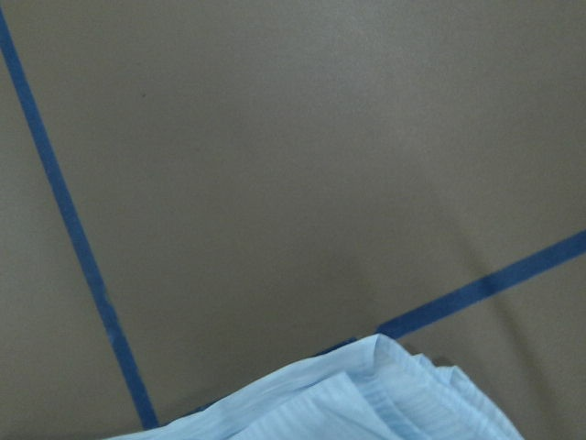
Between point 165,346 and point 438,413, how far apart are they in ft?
0.483

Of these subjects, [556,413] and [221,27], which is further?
[221,27]

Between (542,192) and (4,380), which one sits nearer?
(542,192)

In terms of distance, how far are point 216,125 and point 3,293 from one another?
0.550ft

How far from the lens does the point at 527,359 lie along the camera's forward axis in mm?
204

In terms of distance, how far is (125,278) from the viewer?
9.68 inches

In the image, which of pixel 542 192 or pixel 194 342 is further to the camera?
pixel 194 342

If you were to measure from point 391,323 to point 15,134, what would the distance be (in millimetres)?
260

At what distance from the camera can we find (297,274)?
228mm

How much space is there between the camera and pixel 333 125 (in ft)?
0.770

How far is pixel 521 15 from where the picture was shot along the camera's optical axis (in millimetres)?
220

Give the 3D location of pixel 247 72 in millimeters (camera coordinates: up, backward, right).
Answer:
(85, -248, -27)

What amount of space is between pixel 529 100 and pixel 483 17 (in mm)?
51

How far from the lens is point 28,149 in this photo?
0.882 ft

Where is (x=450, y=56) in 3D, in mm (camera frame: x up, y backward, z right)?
(87, -227, 84)

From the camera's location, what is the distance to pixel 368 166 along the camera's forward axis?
229 mm

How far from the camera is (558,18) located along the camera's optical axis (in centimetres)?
21.4

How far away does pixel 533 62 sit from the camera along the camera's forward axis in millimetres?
216

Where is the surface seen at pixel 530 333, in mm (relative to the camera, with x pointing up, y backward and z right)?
(-55, -204, 114)

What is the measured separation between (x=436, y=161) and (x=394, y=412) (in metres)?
0.129

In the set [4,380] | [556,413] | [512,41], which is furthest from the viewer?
[4,380]

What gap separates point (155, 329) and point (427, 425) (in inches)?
5.97

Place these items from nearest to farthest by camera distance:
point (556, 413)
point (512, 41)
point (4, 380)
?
point (556, 413) < point (512, 41) < point (4, 380)
